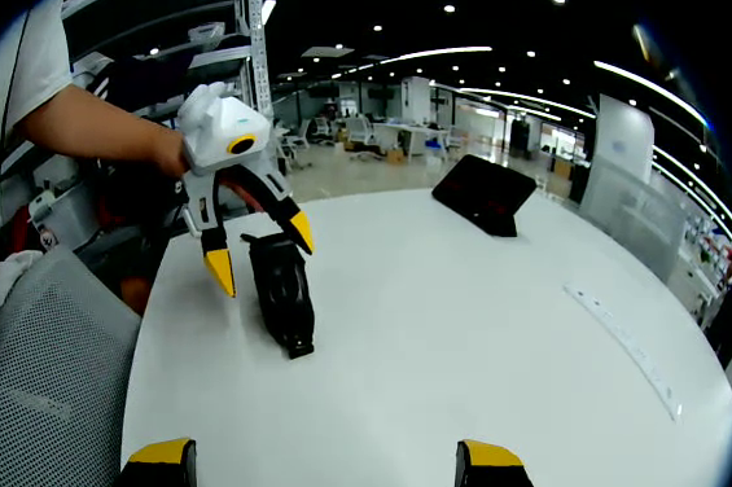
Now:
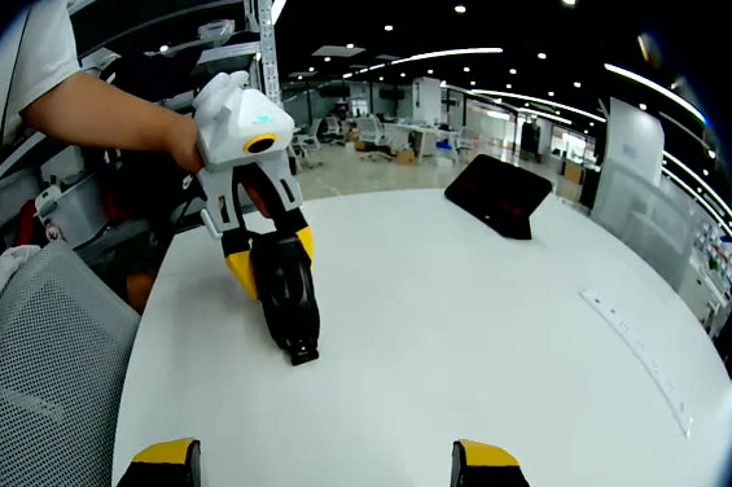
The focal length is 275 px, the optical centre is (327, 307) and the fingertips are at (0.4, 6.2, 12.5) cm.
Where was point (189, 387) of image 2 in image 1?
[188, 386]
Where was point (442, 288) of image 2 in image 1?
[430, 285]
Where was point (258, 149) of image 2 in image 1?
[239, 150]
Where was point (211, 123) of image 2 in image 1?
[196, 129]
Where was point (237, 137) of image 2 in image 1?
[221, 141]
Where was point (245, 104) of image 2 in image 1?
[226, 110]
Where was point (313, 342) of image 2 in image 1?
[308, 337]
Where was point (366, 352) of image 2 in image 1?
[359, 348]
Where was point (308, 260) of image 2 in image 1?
[303, 261]
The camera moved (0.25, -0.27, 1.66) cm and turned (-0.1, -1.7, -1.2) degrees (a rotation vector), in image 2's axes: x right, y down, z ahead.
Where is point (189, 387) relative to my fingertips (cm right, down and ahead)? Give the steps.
In image 1: (188, 386)
Lens distortion: too large to triangulate
Depth ≈ 21.8 cm
Right of the camera ≈ -12.4 cm
Down from the camera ≈ 7.3 cm
Offset = (right, down, depth) - fingertips = (-12.4, 7.3, 21.8) - (0.4, 6.2, 12.5) = (-12.8, 1.1, 9.3) cm
Is that point where the fingertips would close? no
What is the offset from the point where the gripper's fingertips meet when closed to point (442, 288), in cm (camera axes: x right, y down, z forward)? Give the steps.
In image 1: (430, 285)
Lens distortion: small
Without the rotation = (430, 285) rotated by (0.1, 1.7, 1.2) degrees = (440, 287)
Parallax in x = 440 - 442 = -2 px, too small to triangulate
Depth ≈ 29.7 cm
Right of the camera ≈ 13.3 cm
Down from the camera ≈ -2.2 cm
Offset = (right, down, depth) - fingertips = (13.3, -2.2, 29.7) - (0.4, 6.2, 12.5) = (12.9, -8.4, 17.2) cm
Is that point where the fingertips would close? no
